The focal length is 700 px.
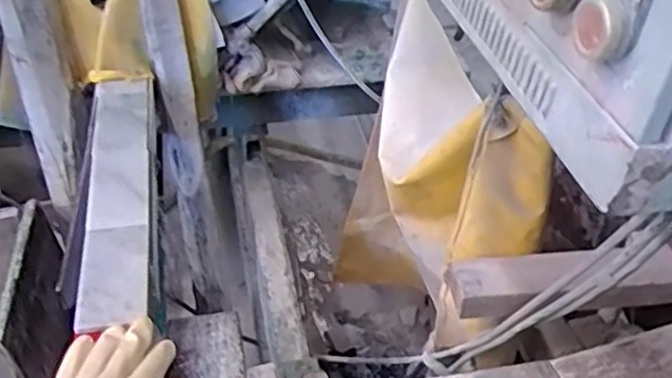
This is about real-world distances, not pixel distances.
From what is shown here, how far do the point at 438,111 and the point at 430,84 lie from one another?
0.044 meters

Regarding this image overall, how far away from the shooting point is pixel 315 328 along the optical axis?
151.3cm

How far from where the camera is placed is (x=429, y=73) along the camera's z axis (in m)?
1.064

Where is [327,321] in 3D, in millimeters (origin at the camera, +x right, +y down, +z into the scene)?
(-18, 289, 1523)

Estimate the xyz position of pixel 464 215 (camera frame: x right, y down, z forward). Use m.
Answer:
(0.158, 0.032, 0.861)

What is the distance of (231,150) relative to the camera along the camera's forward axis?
5.108 ft

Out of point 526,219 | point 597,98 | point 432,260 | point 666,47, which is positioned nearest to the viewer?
point 666,47

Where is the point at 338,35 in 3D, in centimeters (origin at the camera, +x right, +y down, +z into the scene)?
(0.4, -25.1, 114.2)

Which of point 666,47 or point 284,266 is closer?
point 666,47

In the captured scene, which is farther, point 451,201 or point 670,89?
point 451,201

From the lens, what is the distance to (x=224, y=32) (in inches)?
39.46

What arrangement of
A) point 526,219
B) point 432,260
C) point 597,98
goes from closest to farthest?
point 597,98
point 526,219
point 432,260

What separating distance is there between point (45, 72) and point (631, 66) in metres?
0.800

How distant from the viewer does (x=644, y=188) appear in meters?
0.352

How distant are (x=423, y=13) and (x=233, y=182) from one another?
648 mm

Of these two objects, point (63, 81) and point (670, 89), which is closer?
point (670, 89)

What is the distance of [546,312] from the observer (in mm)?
710

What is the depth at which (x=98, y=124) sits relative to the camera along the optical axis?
0.888m

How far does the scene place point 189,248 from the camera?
1080 mm

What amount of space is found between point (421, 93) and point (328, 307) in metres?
0.678

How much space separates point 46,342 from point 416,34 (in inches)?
26.98

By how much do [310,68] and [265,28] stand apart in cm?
11.0

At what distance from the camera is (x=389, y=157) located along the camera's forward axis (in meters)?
1.044
